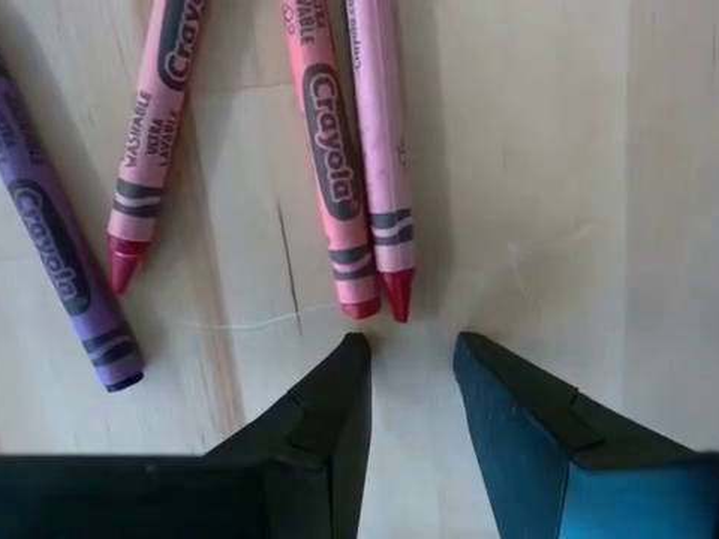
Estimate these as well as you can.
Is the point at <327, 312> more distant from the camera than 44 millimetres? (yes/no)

Yes.

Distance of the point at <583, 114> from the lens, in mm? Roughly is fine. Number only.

93

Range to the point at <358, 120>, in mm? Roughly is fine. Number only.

92

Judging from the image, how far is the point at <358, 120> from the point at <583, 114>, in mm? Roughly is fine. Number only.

44

